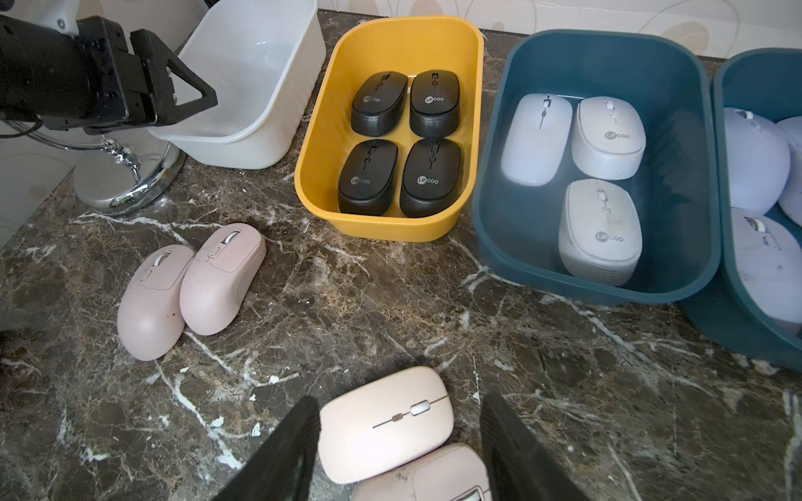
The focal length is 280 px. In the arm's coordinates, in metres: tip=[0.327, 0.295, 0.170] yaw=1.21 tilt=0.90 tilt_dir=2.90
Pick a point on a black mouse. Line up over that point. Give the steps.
Black mouse: pixel (430, 183)
Going straight down, the gripper lands at: (427, 397)
Gap right in the image ≈ 0.010 m
Gap up in the image ≈ 0.175 m
Image right, in the arm's axes = (cos(yaw), sin(yaw)) = (cos(1.21), sin(1.21)) = (0.353, 0.936)
Image up, in the arm's axes = (-sin(yaw), cos(yaw)) = (-0.936, 0.353)
Move = gap right × image right + gap up × image up = 0.010 × (0.353, 0.936) + 0.175 × (-0.936, 0.353) = (-0.160, 0.071) m
Goal = tip + move = (0.327, 0.295) + (-0.160, 0.071) = (0.167, 0.366) m
Length of the move = √((-0.160)² + 0.071²) = 0.175 m
Lined up before the move (within 0.02 m)? 0.175 ≥ 0.02, so no
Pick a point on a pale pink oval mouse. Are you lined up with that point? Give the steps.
Pale pink oval mouse: pixel (148, 312)
Going straight down, the gripper lands at: (427, 397)
Gap right in the image ≈ -0.259 m
Gap up in the image ≈ 0.065 m
Image right, in the arm's axes = (cos(yaw), sin(yaw)) = (cos(1.21), sin(1.21)) = (0.353, 0.936)
Image up, in the arm's axes = (-sin(yaw), cos(yaw)) = (-0.936, 0.353)
Move = gap right × image right + gap up × image up = -0.259 × (0.353, 0.936) + 0.065 × (-0.936, 0.353) = (-0.152, -0.219) m
Goal = tip + move = (0.327, 0.295) + (-0.152, -0.219) = (0.175, 0.076) m
Length of the move = √((-0.152)² + (-0.219)²) = 0.267 m
Lined up (within 0.02 m)? 0.267 ≥ 0.02, so no
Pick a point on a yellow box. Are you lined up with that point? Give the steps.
Yellow box: pixel (407, 46)
Going straight down, the gripper lands at: (427, 397)
Gap right in the image ≈ -0.009 m
Gap up in the image ≈ 0.356 m
Image right, in the arm's axes = (cos(yaw), sin(yaw)) = (cos(1.21), sin(1.21)) = (0.353, 0.936)
Image up, in the arm's axes = (-sin(yaw), cos(yaw)) = (-0.936, 0.353)
Move = gap right × image right + gap up × image up = -0.009 × (0.353, 0.936) + 0.356 × (-0.936, 0.353) = (-0.336, 0.117) m
Goal = tip + move = (0.327, 0.295) + (-0.336, 0.117) = (-0.009, 0.412) m
Length of the move = √((-0.336)² + 0.117²) = 0.356 m
Lined up (within 0.02 m)? 0.356 ≥ 0.02, so no
